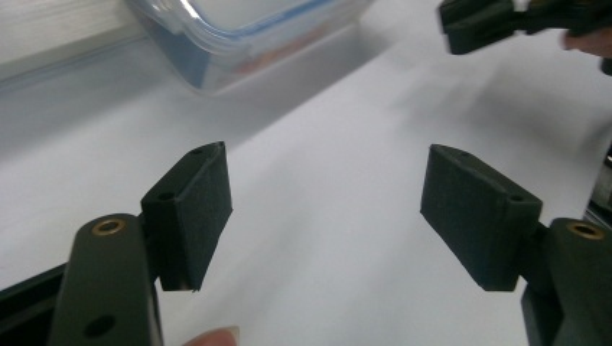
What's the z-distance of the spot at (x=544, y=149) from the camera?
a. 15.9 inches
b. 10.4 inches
b
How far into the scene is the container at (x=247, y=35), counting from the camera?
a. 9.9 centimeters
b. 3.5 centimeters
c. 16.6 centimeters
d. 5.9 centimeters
c
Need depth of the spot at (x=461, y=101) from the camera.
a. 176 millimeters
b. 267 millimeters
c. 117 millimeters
b
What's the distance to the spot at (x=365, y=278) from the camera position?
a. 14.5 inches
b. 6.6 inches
b
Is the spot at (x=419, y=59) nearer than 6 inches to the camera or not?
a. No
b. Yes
a
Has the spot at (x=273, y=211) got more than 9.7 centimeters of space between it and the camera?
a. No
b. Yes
b
